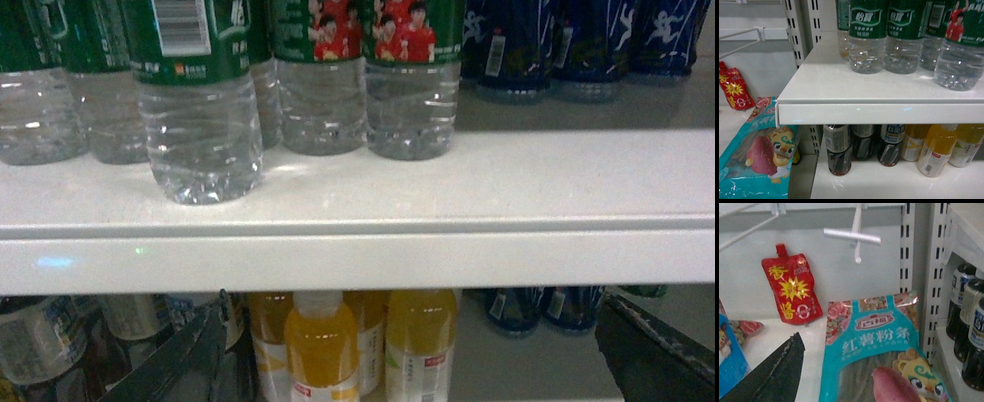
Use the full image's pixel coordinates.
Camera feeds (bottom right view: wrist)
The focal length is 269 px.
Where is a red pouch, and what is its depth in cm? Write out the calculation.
Location: (792, 290)
Edge pixels: (778, 244), (806, 324)
Size in pixels = √((806 - 778)² + (324 - 244)²) = 85 px
Real size ≈ 18.0 cm
Distance = focal length · real size / size in pixels = 269 · 18.0 / 85 = 57.0 cm
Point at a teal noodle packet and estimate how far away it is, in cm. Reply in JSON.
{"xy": [882, 380], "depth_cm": 39.4}
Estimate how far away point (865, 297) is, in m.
0.61
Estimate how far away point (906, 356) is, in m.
0.44
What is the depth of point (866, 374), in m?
0.42
